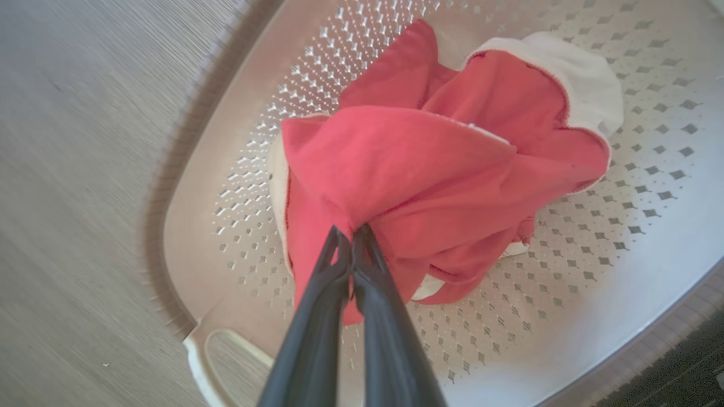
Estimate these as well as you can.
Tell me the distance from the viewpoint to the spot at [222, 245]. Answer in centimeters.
Close to 18.9 cm.
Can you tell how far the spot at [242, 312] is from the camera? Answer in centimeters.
19.3 cm from the camera.
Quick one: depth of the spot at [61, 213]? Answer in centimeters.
Close to 32.5 cm.
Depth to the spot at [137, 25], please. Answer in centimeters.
26.6 cm.
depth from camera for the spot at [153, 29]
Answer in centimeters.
Estimated at 26.6 cm.
